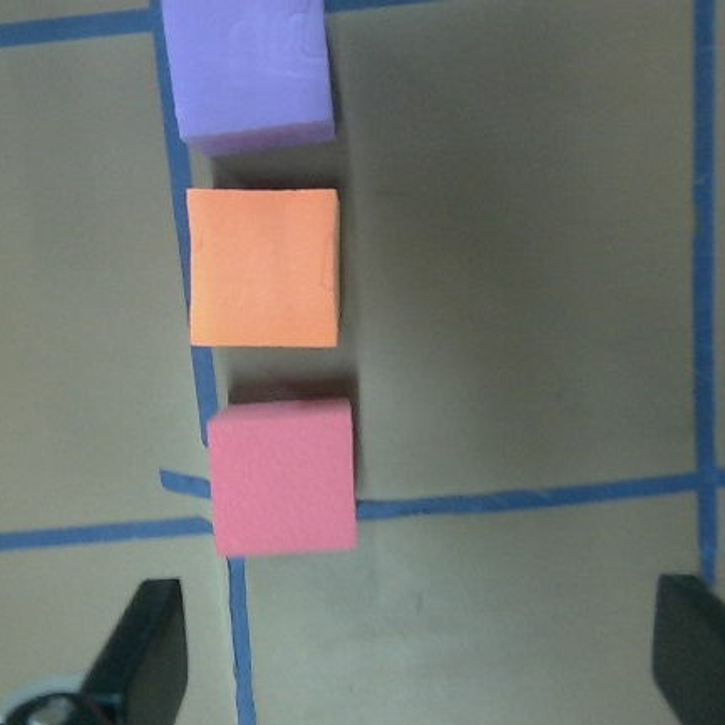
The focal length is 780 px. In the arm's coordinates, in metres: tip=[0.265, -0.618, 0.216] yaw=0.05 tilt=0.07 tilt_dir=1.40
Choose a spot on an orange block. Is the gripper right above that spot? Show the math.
Orange block: pixel (262, 243)
Spot straight below the gripper: (391, 413)
Gap right in the image ≈ -0.051 m
Gap up in the image ≈ 0.079 m
Image right, in the arm's axes = (cos(yaw), sin(yaw)) = (cos(0.05), sin(0.05)) = (0.999, 0.050)
Image up, in the arm's axes = (-sin(yaw), cos(yaw)) = (-0.050, 0.999)
Move = gap right · image right + gap up · image up = -0.051 · (0.999, 0.050) + 0.079 · (-0.050, 0.999) = (-0.055, 0.076) m
Target = tip + move = (0.265, -0.618) + (-0.055, 0.076) = (0.210, -0.542) m
Length of the move = √((-0.055)² + 0.076²) = 0.094 m
Lined up (within 0.02 m)? 0.094 ≥ 0.02, so no
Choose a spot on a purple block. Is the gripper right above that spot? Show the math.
Purple block: pixel (251, 71)
Spot straight below the gripper: (391, 413)
Gap right in the image ≈ -0.052 m
Gap up in the image ≈ 0.142 m
Image right, in the arm's axes = (cos(yaw), sin(yaw)) = (cos(0.05), sin(0.05)) = (0.999, 0.050)
Image up, in the arm's axes = (-sin(yaw), cos(yaw)) = (-0.050, 0.999)
Move = gap right · image right + gap up · image up = -0.052 · (0.999, 0.050) + 0.142 · (-0.050, 0.999) = (-0.059, 0.139) m
Target = tip + move = (0.265, -0.618) + (-0.059, 0.139) = (0.206, -0.479) m
Length of the move = √((-0.059)² + 0.139²) = 0.151 m
Lined up (within 0.02 m)? 0.151 ≥ 0.02, so no
